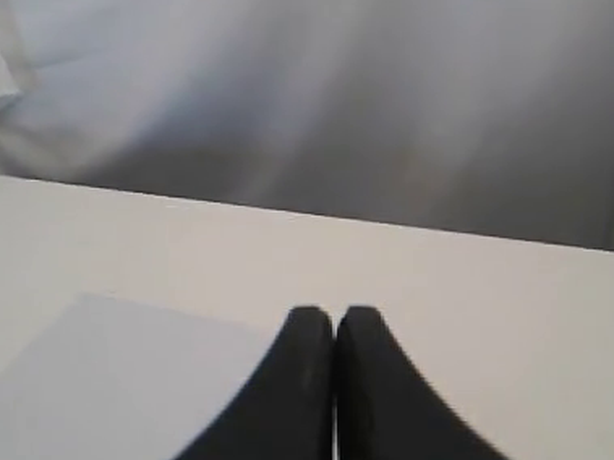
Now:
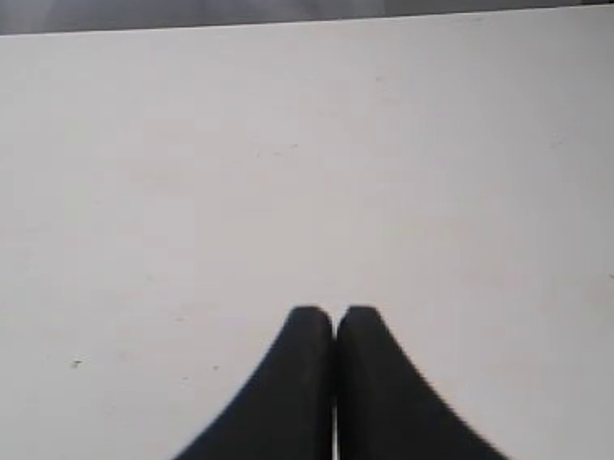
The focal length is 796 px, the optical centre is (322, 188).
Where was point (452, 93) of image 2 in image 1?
out of view
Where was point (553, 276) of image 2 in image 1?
out of view
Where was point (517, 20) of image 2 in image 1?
out of view
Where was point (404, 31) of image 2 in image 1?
out of view
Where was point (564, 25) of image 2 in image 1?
out of view
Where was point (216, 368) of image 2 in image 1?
out of view
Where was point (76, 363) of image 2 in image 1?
out of view
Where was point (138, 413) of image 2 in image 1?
out of view
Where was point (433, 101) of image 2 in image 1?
out of view
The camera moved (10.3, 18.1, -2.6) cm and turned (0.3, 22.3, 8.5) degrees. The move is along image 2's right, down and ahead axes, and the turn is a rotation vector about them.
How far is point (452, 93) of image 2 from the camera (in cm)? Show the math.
In image 1: out of view, so can't triangulate
Depth by eye ~ 57.0 cm
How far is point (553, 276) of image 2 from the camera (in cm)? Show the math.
In image 1: out of view, so can't triangulate
Depth by eye ~ 40.0 cm
